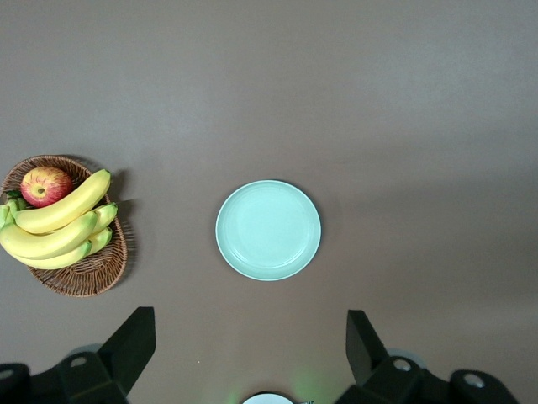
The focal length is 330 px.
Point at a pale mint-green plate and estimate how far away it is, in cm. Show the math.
Location: (267, 230)
Edge pixels: (215, 230), (321, 230)
Apparent span = 321 - 215 = 106 px
Physical span ≈ 20.2 cm
Distance from the camera = focal length × physical span / apparent span = 330 × 20.2 / 106 = 62.9 cm
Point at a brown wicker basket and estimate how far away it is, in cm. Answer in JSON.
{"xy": [84, 279], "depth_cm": 64.6}
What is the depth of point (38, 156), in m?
0.574
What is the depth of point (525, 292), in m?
0.677
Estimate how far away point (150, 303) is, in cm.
67.5
